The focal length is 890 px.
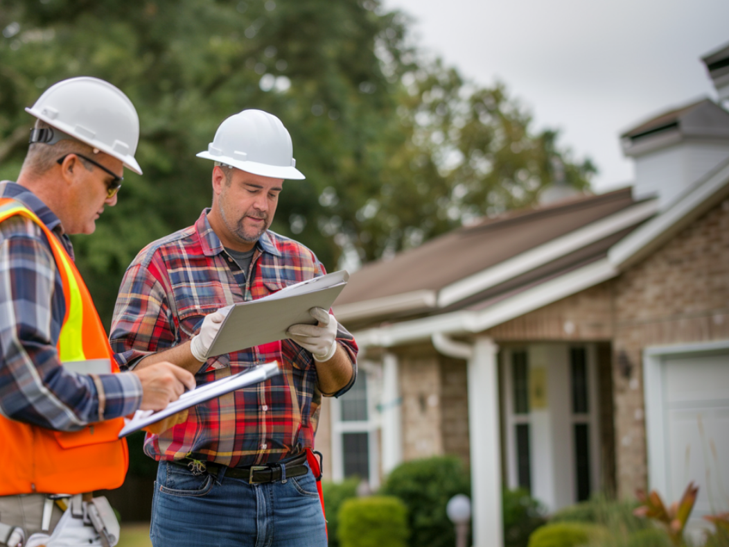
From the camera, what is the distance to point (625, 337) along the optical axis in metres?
9.92

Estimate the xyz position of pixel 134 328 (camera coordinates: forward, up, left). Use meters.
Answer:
(2.75, -0.17, 0.71)

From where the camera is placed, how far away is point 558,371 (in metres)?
11.9

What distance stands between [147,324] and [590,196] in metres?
11.1

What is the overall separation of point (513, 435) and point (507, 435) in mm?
95

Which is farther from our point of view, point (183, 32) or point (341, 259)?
point (341, 259)

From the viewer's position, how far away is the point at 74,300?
2.11 m

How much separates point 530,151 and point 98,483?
2494 centimetres

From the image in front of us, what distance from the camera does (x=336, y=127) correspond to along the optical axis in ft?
63.8

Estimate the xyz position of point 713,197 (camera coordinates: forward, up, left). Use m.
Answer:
(9.04, 0.77, -3.51)

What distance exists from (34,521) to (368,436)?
35.1 feet

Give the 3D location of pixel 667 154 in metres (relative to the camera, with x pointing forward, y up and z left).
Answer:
(10.69, 1.41, -3.61)

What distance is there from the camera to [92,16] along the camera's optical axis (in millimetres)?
15639

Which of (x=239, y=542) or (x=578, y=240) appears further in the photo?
(x=578, y=240)

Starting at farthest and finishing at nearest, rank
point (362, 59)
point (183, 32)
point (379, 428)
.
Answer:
point (362, 59) → point (183, 32) → point (379, 428)

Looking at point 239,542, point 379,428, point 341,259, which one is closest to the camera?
point 239,542

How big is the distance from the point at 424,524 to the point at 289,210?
1112cm

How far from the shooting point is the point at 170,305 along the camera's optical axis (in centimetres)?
285

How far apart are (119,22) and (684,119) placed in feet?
33.2

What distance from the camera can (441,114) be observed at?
27797mm

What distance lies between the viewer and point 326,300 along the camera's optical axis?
103 inches

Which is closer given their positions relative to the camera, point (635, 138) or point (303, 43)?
point (635, 138)

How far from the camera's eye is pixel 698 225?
9.27 meters
